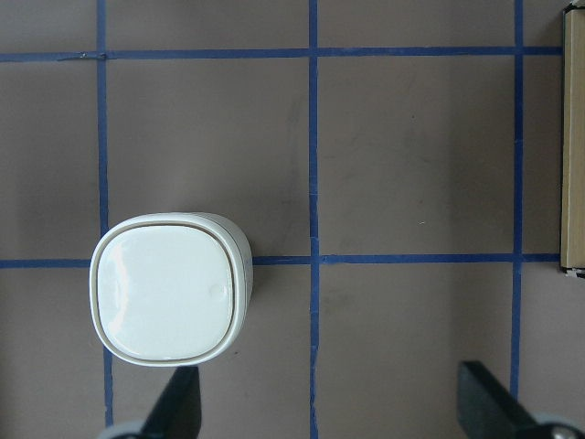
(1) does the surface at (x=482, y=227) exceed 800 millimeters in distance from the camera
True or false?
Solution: false
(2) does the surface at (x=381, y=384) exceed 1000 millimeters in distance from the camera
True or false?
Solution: false
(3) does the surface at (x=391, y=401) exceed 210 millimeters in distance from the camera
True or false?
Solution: true
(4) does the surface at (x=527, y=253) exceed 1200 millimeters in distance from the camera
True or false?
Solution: false
